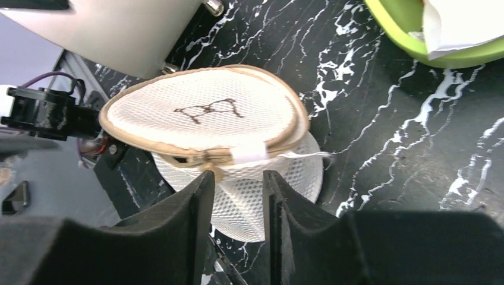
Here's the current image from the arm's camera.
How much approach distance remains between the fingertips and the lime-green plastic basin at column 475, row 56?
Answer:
approx. 7.1 centimeters
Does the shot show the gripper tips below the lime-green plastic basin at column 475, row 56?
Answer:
yes
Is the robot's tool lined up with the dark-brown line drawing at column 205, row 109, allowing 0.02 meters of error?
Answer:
no
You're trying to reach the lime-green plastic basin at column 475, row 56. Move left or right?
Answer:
right
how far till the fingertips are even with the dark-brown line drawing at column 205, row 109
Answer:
approx. 7.2 centimeters
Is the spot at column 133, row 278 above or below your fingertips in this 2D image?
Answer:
below
